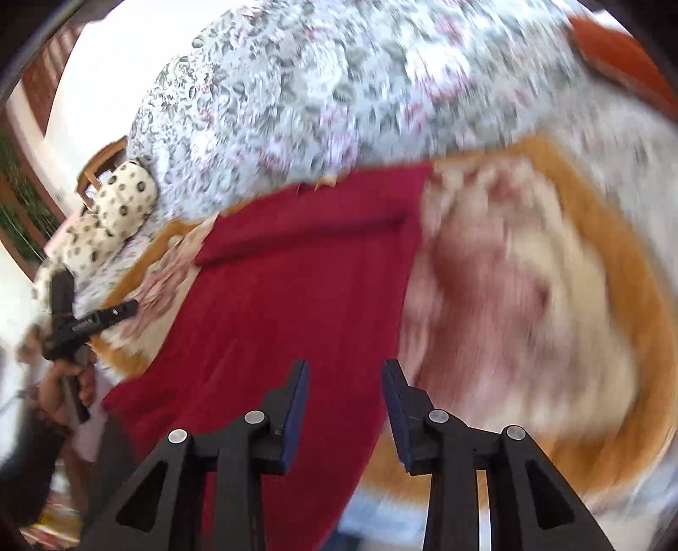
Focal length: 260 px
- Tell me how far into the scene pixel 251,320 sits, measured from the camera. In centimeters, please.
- Close to 26.5 centimeters.
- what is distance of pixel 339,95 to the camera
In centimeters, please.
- I'd estimate 38.4 centimeters.
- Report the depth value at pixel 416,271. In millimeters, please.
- It's roughly 232 millimeters from the lens.
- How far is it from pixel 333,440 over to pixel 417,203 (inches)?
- They're about 10.0 inches apart.
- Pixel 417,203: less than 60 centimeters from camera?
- Yes
